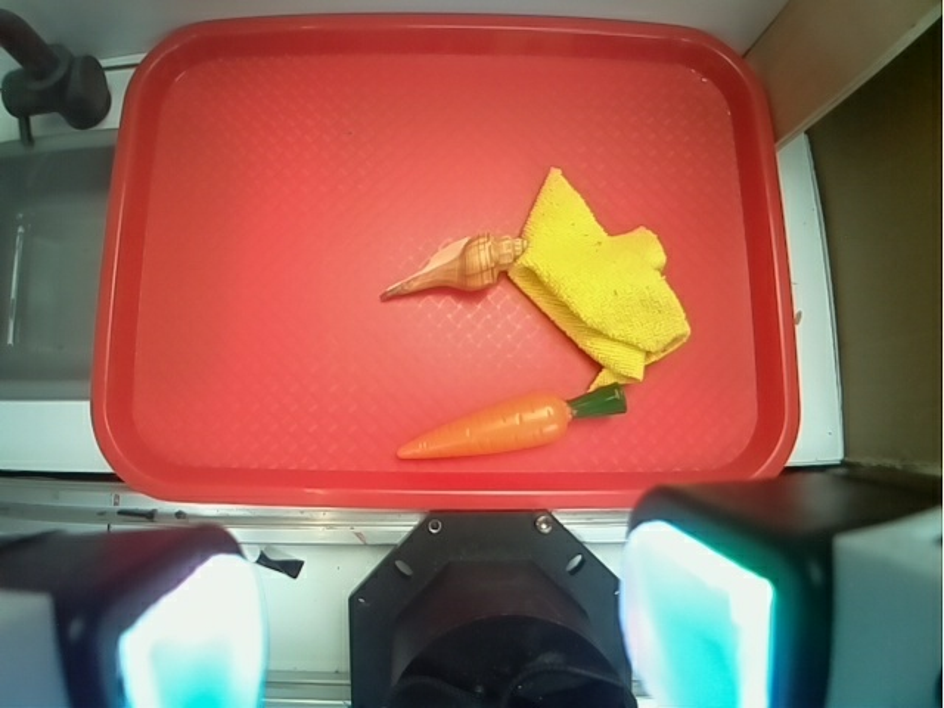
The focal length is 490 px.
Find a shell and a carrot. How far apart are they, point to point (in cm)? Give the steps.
Shell: at (460, 266), depth ≈ 26.5 cm
Carrot: at (502, 425), depth ≈ 26.2 cm
Difference in the image plane ≈ 8.9 cm
Depth difference = 26.5 − 26.2 = 0.3 cm
Total distance = √(difference in the image plane² + depth difference²) = √(8.9² + 0.3²) = 8.9 cm
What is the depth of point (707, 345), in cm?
29.6
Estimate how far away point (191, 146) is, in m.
0.299
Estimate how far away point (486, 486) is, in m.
0.266
